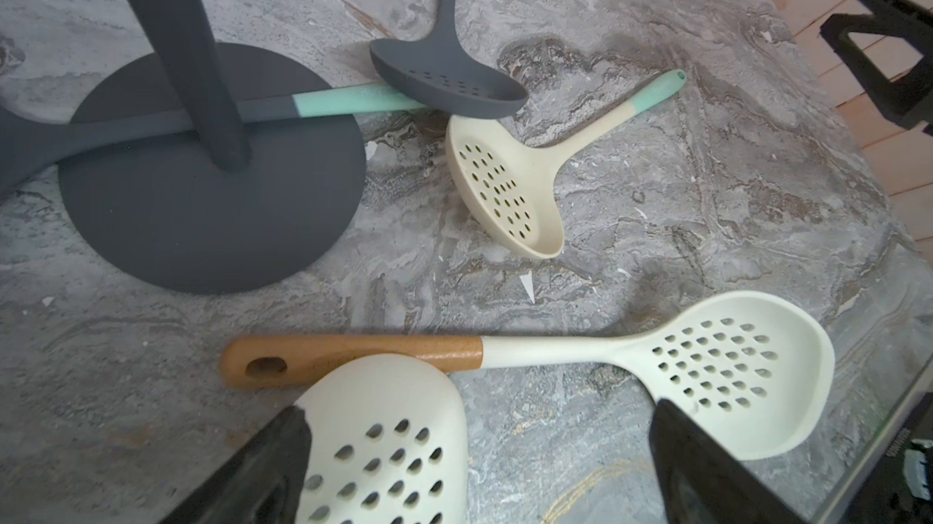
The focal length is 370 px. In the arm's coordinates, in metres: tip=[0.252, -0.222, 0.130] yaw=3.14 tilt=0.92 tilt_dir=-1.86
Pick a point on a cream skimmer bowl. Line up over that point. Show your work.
Cream skimmer bowl: pixel (385, 444)
Where the gripper would land: (414, 400)
Offset right in the picture ≈ -0.012 m
Offset up in the picture ≈ -0.015 m
Picture right, in the arm's axes = (cos(yaw), sin(yaw)) = (cos(3.14), sin(3.14)) = (-1.000, 0.002)
Picture up, in the arm's axes = (-sin(yaw), cos(yaw)) = (-0.002, -1.000)
Move = offset right · picture right + offset up · picture up = -0.012 · (-1.000, 0.002) + (-0.015) · (-0.002, -1.000) = (0.012, 0.015) m
New position = tip + move = (0.252, -0.222) + (0.012, 0.015) = (0.264, -0.207) m
Distance to move = √(0.012² + 0.015²) = 0.019 m
Lined up already (within 0.02 m)? 0.019 < 0.02, so yes
